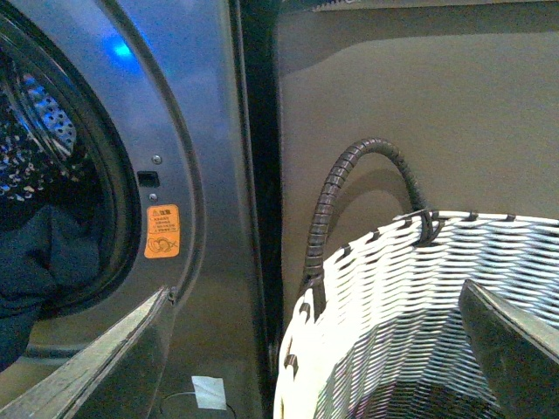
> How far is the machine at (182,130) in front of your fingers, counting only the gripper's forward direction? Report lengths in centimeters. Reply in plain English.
Moving straight along its axis, the tool tip reaches the level of the machine at (182,130) after 20.1 centimeters.
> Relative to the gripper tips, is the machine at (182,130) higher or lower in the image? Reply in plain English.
The machine at (182,130) is higher in the image.
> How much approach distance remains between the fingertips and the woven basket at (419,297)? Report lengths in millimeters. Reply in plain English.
In the gripper's forward direction, the gap from the tips to the woven basket at (419,297) measures 185 millimeters.
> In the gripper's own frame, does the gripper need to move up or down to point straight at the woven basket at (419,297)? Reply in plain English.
To aim directly at the woven basket at (419,297), the end effector must shift, in its own frame, down.
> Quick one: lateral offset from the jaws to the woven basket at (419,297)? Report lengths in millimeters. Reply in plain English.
For the fingers to line up with the woven basket at (419,297), the hand should shift 132 millimeters to the right.
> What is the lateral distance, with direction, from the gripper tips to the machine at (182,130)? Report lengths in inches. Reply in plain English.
The side-to-side move that centers the gripper on the machine at (182,130) is 3.4 inches to the left.
